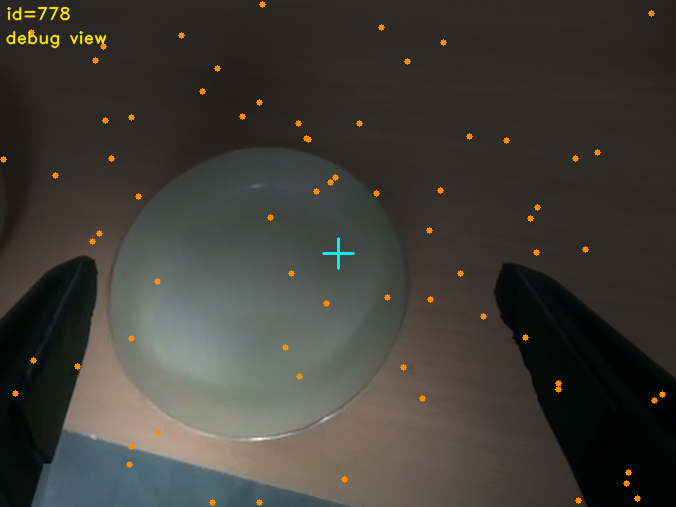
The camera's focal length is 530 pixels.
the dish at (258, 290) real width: 0.147 m
